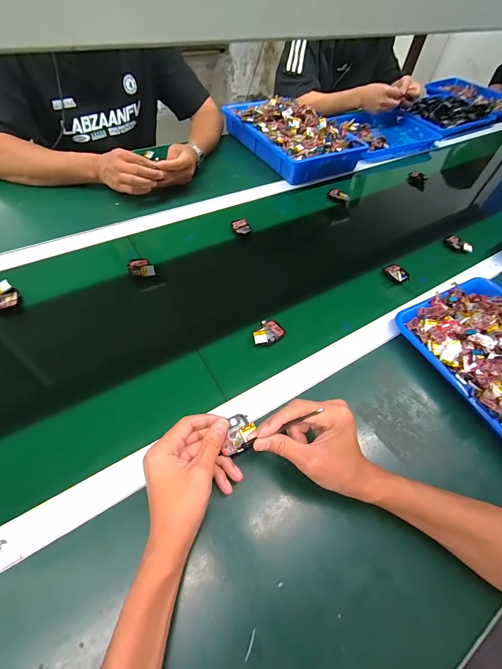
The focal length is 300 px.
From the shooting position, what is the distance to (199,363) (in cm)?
45.3

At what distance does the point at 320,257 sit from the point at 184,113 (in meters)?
0.743

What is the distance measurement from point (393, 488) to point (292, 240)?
1.135 meters

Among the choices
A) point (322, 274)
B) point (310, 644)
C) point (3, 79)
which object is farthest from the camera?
point (322, 274)

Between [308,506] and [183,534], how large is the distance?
151 millimetres

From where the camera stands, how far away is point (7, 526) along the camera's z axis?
31.2 centimetres

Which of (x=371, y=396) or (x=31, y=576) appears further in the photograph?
(x=371, y=396)

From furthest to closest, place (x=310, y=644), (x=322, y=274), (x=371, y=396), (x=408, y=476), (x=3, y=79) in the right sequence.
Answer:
(x=322, y=274) > (x=3, y=79) > (x=371, y=396) > (x=408, y=476) > (x=310, y=644)

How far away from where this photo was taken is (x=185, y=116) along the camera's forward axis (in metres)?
0.880

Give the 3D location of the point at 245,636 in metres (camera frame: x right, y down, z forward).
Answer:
(-0.005, 0.282, 0.283)

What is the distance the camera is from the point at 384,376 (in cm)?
45.7

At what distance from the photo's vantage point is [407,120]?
1022 millimetres

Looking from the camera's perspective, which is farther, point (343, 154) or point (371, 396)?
point (343, 154)

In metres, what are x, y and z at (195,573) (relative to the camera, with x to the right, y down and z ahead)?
(-0.056, 0.242, 0.306)

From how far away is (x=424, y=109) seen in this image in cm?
106.8

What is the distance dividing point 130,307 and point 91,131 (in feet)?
1.521

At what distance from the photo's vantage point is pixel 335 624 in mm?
293

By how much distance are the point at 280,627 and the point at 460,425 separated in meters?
0.338

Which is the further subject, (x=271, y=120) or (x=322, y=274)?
(x=322, y=274)

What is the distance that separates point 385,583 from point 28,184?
0.914 metres

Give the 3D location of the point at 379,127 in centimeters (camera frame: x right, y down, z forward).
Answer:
(43.7, -70.1, 102.6)

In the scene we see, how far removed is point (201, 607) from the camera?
0.292 m

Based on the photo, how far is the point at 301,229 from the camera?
4.191ft
